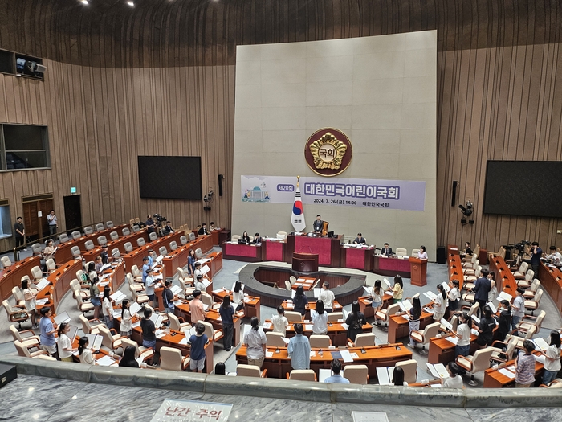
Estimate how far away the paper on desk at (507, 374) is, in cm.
618.8
